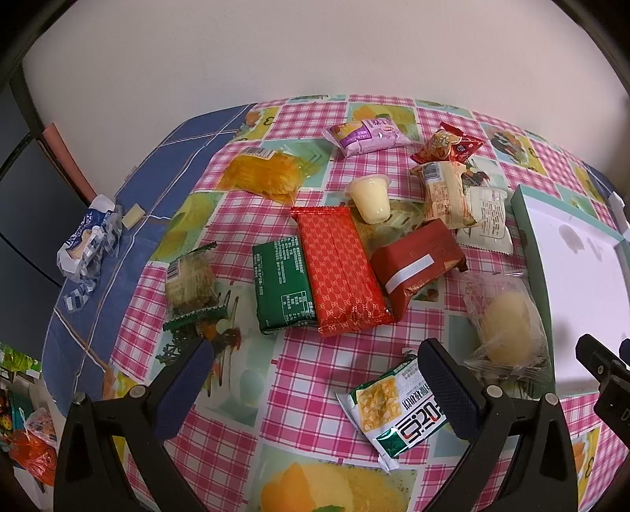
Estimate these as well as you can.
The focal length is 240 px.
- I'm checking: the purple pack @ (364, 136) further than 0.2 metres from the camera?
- yes
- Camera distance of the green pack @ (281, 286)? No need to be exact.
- 0.18 metres
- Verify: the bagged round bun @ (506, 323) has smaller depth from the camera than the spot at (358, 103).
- yes
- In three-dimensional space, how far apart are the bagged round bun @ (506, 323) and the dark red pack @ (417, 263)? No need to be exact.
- 0.08 metres
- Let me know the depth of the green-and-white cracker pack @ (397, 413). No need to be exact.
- 0.12 metres
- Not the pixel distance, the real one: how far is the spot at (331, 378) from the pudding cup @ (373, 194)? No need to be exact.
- 0.16 metres
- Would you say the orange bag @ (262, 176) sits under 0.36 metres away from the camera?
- yes
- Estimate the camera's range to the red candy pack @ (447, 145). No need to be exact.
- 0.22 metres
